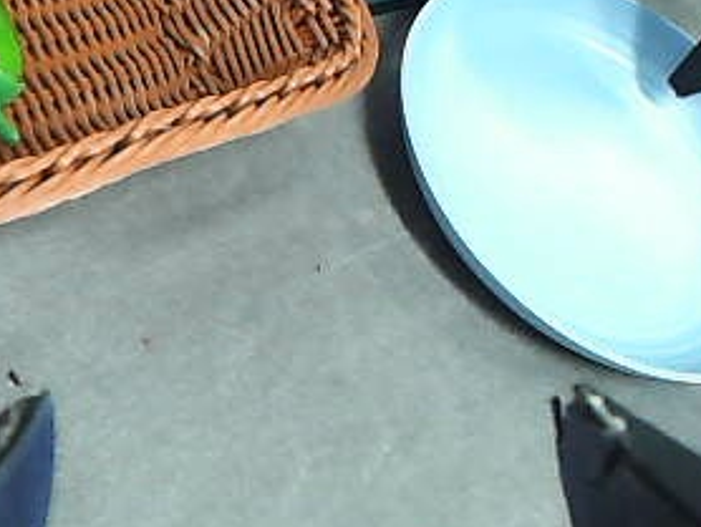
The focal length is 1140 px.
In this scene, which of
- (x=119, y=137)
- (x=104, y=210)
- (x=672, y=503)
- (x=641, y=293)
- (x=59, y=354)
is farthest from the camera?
(x=641, y=293)

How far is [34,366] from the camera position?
340mm

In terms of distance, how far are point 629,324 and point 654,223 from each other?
0.189ft

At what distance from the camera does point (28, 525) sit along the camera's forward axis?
0.119m

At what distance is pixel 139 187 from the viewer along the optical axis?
38.6 cm

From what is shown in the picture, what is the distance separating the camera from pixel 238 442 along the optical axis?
0.358 m

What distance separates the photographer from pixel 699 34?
581 millimetres

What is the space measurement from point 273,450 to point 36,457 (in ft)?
0.804

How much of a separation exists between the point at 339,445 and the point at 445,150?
140mm

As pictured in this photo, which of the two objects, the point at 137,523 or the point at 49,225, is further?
the point at 49,225

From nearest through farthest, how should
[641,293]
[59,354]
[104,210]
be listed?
[59,354]
[104,210]
[641,293]

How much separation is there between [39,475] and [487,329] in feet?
1.027

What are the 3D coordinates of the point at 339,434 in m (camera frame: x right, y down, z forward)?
(-0.004, 0.056, 0.375)

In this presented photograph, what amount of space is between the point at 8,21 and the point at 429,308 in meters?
0.177

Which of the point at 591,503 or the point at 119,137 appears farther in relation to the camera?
the point at 119,137

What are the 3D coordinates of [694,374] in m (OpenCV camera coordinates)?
(0.127, 0.041, 0.433)

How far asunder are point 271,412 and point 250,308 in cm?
3.6

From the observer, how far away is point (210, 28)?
1.330 ft

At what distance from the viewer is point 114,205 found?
37.8cm

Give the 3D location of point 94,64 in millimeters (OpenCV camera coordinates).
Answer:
(-88, -69, 389)

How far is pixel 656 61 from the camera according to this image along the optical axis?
1.743 feet

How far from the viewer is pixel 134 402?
349 mm

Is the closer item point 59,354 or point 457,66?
point 59,354
